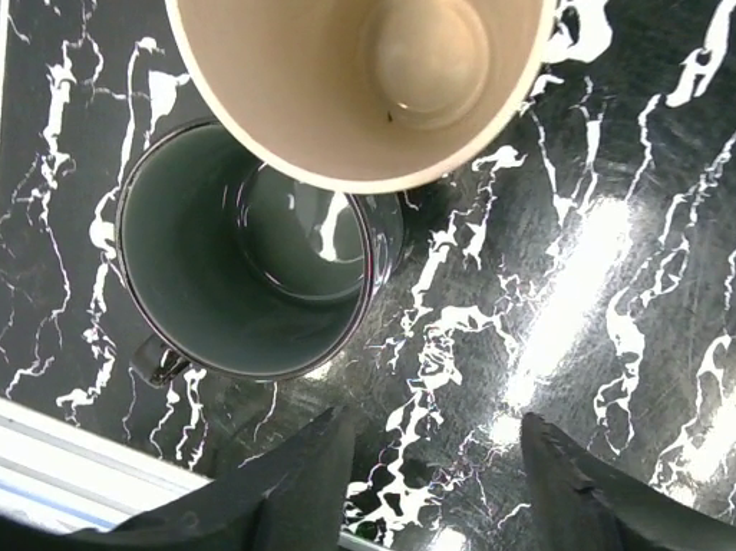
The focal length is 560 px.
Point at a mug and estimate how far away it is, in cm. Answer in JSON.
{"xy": [256, 269], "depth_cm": 27.4}
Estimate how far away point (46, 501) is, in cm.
34.2
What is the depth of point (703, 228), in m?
0.25
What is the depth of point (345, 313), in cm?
26.2
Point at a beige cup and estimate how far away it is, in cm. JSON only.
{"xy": [360, 96], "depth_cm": 23.3}
